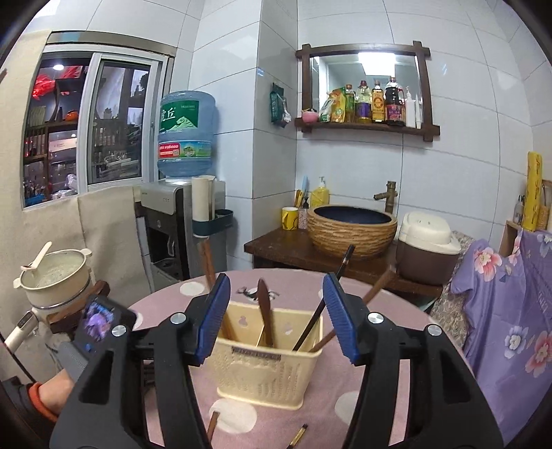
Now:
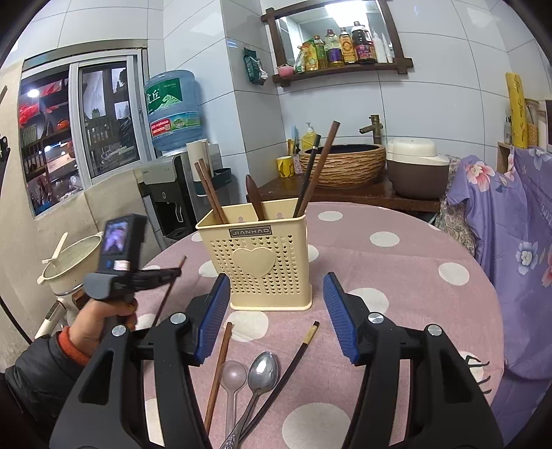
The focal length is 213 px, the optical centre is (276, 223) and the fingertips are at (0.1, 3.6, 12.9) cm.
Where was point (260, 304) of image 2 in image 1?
[250, 397]
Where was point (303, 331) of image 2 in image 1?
[291, 432]
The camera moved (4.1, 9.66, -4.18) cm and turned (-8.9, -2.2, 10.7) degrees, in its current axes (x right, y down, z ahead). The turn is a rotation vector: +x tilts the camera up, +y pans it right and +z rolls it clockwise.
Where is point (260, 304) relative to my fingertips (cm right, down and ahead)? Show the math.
Same point in image 1: (250, 397)
Lens distortion: too large to triangulate
Depth by eye ≈ 31.2 cm
Right of the camera ≈ -2.5 cm
Down from the camera ≈ 12.5 cm
From the fingertips = (right, down, depth) - fingertips = (-2.5, 12.5, 31.2) - (0.1, 3.6, 12.9) = (-2.6, 8.9, 18.3) cm
If I closed now, would that point be between the fingertips? no
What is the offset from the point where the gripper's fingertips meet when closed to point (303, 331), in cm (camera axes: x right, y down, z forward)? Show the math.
Same point in image 1: (291, 432)
Lens distortion: too large to triangulate
Depth by eye ≈ 26.5 cm
Right of the camera ≈ 3.7 cm
Down from the camera ≈ 15.0 cm
From the fingertips = (right, down, depth) - fingertips = (3.7, 15.0, 26.5) - (0.1, 3.6, 12.9) = (3.6, 11.4, 13.6) cm
If I closed now, would that point be between the fingertips? no
